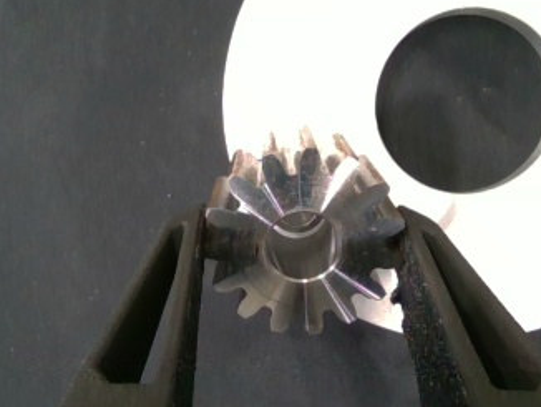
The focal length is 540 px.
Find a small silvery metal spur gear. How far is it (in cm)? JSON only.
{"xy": [306, 221], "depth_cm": 11.6}
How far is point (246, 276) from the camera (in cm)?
11.8
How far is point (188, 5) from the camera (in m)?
0.161
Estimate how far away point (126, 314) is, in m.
0.089
